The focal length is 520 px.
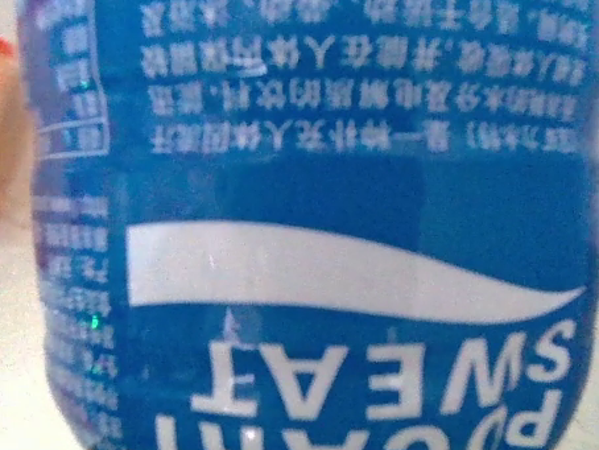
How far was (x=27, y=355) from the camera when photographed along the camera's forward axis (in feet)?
0.391

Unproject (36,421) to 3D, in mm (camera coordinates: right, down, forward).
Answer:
(-62, 46, 120)

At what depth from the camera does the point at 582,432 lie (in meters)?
0.133

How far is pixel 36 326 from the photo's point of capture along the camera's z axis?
11.9 centimetres

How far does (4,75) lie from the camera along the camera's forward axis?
3.37 inches

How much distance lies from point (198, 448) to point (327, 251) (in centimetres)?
2.2

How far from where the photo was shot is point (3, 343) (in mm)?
119

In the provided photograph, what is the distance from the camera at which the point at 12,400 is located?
119mm

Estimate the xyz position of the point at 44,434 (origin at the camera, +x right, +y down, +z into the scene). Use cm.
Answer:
(-6.0, 5.0, 12.0)

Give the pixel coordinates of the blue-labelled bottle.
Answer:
(314, 231)

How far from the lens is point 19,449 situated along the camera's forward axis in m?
0.119

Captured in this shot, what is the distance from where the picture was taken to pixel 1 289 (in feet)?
0.388

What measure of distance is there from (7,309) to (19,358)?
0.012 metres
